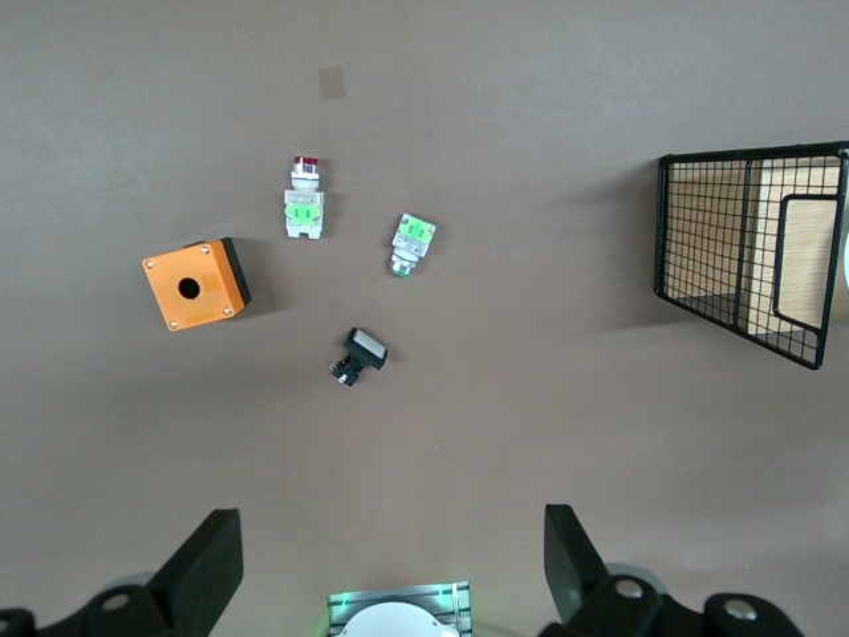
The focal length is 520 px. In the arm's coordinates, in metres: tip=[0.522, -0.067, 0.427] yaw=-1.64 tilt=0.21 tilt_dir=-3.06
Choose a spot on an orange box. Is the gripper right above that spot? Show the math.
Orange box: pixel (199, 284)
Going straight down, the gripper lands at: (405, 270)
Error right in the image: about -0.207 m
Error up in the image: about -0.001 m
Image right, in the arm's axes = (cos(yaw), sin(yaw)) = (cos(-1.64), sin(-1.64)) = (-0.069, -0.998)
Image up, in the arm's axes = (-sin(yaw), cos(yaw)) = (0.998, -0.069)
Move = error right * image right + error up * image up = -0.207 * (-0.069, -0.998) + (-0.001) * (0.998, -0.069) = (0.013, 0.207) m
Target = tip + move = (0.522, -0.067) + (0.013, 0.207) = (0.535, 0.140) m
Distance to move = sqrt(0.013^2 + 0.207^2) = 0.207 m
Lined up (within 0.02 m)? 0.207 >= 0.02, so no
